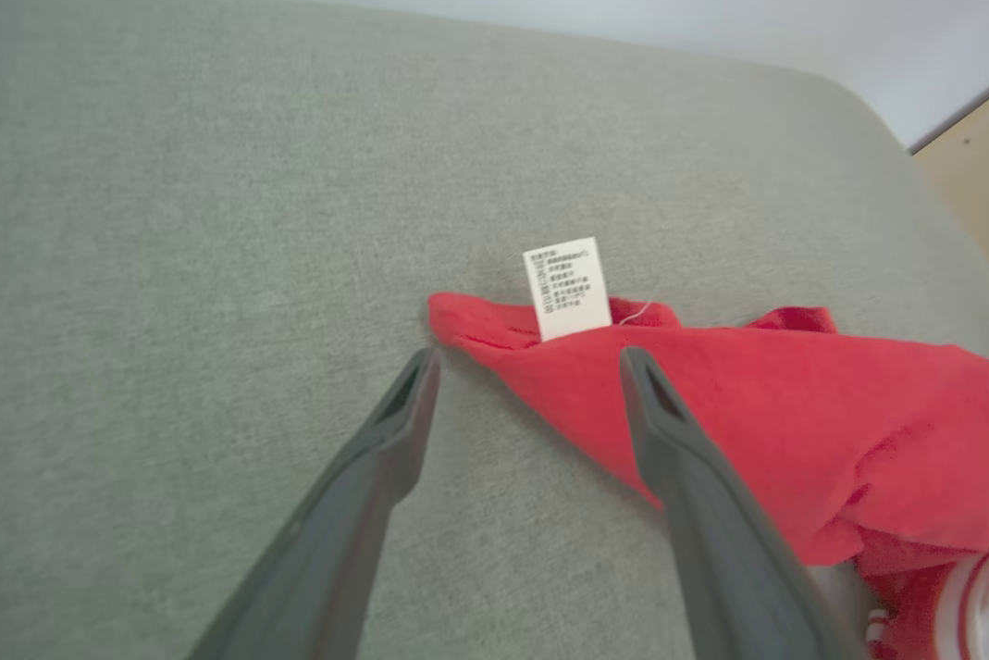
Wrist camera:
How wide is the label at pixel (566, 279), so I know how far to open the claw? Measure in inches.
I'd estimate 1.0 in.
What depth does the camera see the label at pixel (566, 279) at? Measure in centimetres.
I'd estimate 14.8 cm.
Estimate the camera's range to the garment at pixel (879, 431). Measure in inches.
5.6 in, roughly.
